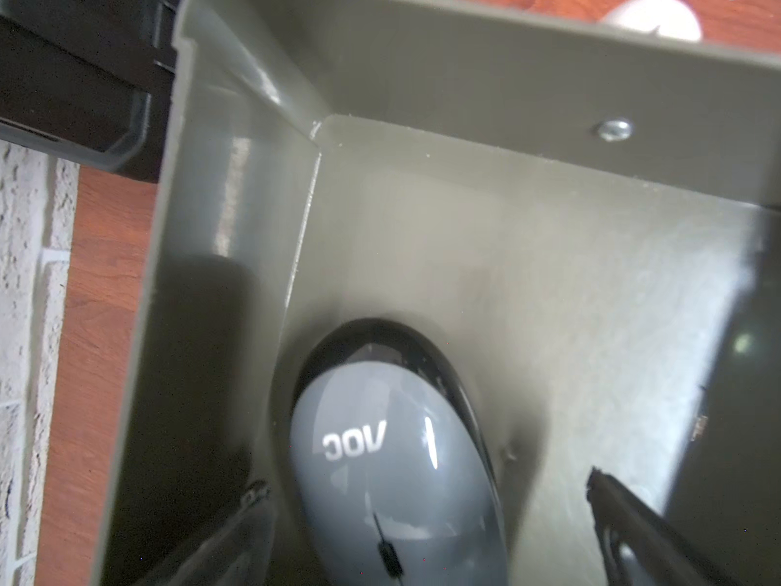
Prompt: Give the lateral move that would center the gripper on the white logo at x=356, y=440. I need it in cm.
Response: 3.0 centimeters left.

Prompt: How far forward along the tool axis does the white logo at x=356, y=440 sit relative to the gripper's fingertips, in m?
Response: 0.026 meters.

